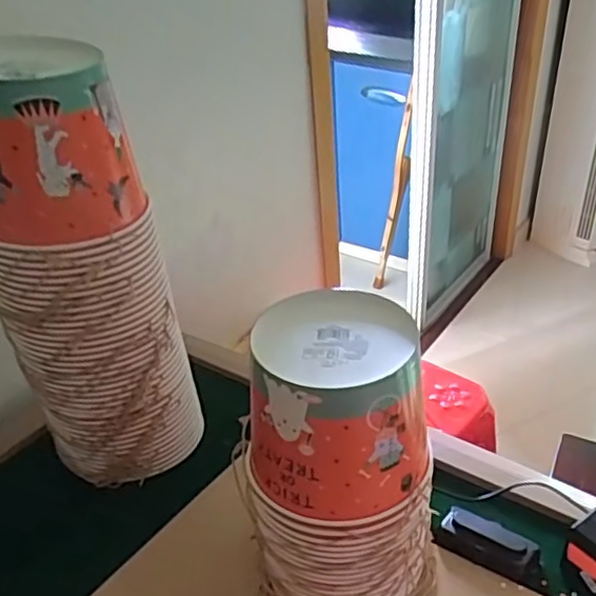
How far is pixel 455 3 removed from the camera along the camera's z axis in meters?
1.98

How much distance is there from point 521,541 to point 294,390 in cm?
34.3

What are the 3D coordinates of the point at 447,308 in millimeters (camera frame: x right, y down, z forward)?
(558, 39, 2434)

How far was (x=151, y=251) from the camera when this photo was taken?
695mm

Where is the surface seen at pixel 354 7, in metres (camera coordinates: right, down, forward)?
(0.231, -1.078, 2.690)

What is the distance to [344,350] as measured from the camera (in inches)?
20.25

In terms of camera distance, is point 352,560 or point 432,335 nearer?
point 352,560

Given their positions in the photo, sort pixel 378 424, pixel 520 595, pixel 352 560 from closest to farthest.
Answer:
1. pixel 378 424
2. pixel 352 560
3. pixel 520 595

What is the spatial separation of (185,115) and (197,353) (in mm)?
449

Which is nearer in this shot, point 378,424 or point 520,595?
point 378,424

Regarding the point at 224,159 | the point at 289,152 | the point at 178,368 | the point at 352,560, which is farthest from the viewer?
the point at 289,152

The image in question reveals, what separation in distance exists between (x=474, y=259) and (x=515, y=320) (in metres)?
0.43

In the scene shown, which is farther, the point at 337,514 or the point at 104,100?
the point at 104,100

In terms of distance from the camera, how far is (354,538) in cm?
52.9

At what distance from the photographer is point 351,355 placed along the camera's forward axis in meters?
0.51

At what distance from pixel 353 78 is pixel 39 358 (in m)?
1.91

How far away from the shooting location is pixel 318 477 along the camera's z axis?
0.50m

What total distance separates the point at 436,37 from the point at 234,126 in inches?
35.70

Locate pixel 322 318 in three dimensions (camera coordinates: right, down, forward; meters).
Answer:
(0.021, 0.018, 0.547)

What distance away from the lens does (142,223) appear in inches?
26.60

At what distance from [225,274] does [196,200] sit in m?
0.15

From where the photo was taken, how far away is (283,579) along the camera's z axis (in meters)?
0.58

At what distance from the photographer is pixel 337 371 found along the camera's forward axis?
0.49 meters
